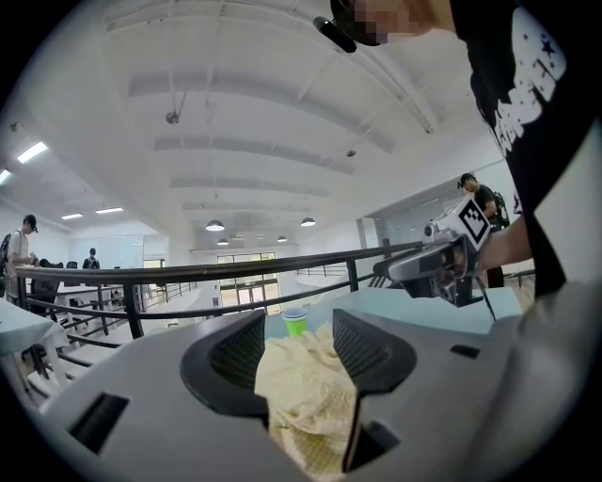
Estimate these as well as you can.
Distance from camera: which is greater, the surface at column 230, row 249 or the surface at column 226, row 171?
The surface at column 230, row 249
How far into the scene is the surface at column 410, row 152, counting from the camera? Spell it out.
Two hundred seventy-three centimetres
Distance of the surface at column 410, row 305 from camera < 27 centimetres? True or false?
False
Is the surface at column 273, row 320 at less than 88 centimetres from the camera? True or false?
True
Where along the depth axis is the surface at column 239, row 193, counting from the camera? Spell it out.
Four hundred seventy centimetres
How far is the surface at column 384, row 291 from where the picture was taken? Spell it out.
Seventy-one centimetres
